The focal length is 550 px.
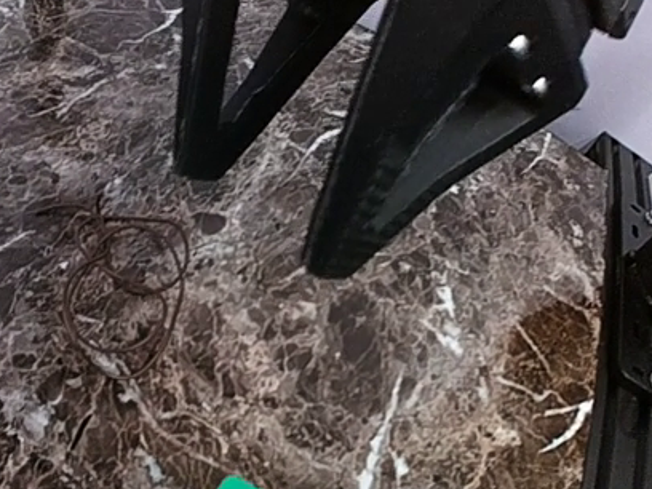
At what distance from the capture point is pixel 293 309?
0.264m

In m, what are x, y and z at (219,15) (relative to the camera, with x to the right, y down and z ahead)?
(-0.025, -0.056, 0.124)

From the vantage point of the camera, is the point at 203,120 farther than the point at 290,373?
No

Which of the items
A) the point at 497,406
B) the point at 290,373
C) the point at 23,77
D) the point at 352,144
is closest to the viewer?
the point at 352,144

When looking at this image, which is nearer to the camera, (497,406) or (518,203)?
(497,406)

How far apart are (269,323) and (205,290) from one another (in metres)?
0.034

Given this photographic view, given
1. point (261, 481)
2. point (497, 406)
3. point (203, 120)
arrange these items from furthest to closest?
point (497, 406) > point (261, 481) > point (203, 120)

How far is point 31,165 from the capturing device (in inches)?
10.48

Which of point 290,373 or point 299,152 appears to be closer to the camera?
point 290,373

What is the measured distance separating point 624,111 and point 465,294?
13.39 inches

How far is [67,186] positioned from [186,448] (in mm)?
151

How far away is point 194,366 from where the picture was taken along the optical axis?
22.9 centimetres

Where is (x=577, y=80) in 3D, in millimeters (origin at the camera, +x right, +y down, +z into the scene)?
(57, -38, 113)

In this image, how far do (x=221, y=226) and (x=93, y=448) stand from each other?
0.131m

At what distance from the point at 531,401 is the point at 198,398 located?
174 mm

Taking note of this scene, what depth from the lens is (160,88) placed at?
1.101 feet

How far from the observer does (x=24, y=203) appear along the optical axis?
0.822 feet

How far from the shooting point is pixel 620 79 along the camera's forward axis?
0.479 m

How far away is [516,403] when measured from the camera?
271 mm

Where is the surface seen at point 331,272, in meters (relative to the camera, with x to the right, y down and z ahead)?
(0.001, 0.006, 0.120)

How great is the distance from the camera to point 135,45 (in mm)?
357

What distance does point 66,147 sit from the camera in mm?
281

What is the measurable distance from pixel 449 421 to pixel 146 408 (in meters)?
0.142
